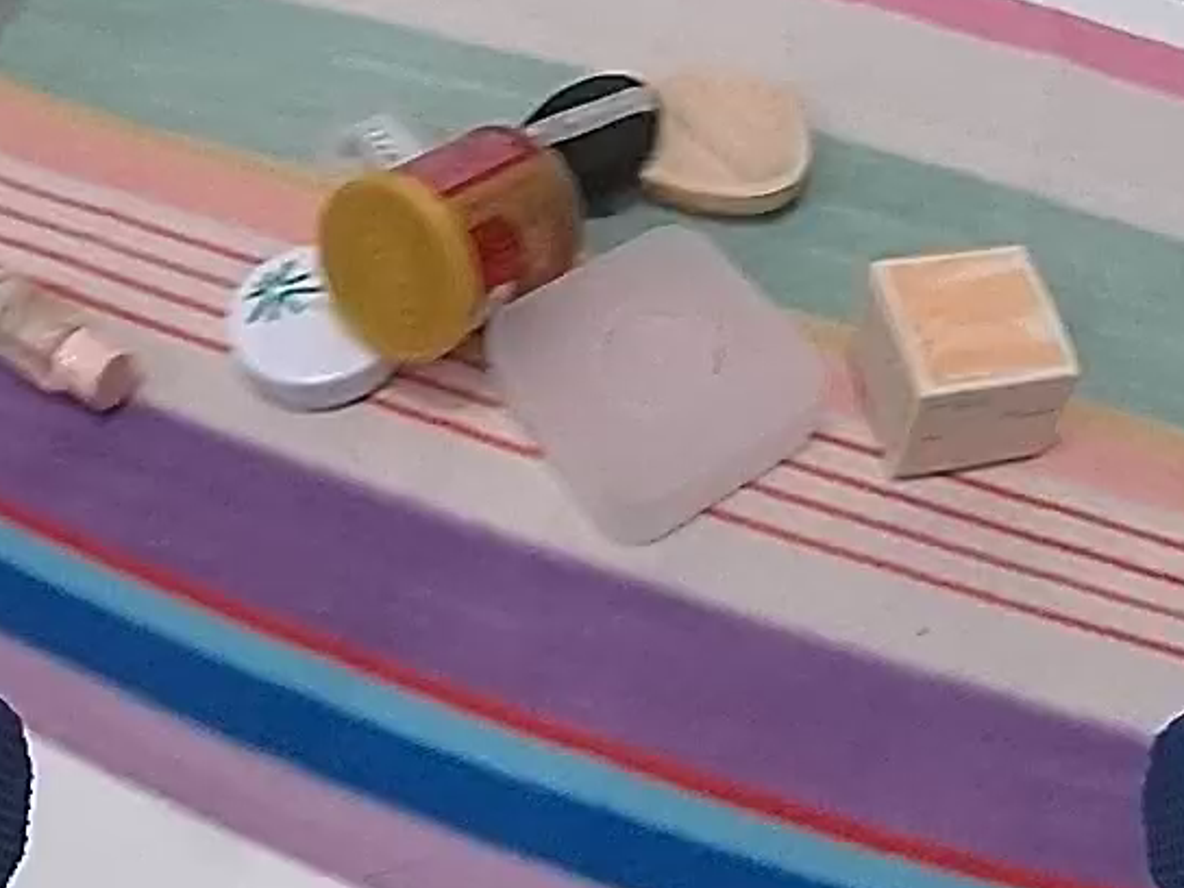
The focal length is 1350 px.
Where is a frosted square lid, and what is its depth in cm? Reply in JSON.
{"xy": [662, 377], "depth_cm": 39.7}
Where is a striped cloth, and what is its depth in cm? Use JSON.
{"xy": [575, 667], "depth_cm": 35.9}
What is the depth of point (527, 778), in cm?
33.8
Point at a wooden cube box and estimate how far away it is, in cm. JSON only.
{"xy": [971, 362], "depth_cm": 36.8}
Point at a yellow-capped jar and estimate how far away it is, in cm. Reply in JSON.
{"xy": [455, 242], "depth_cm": 36.9}
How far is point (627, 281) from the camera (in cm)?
41.3
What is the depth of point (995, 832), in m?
0.33
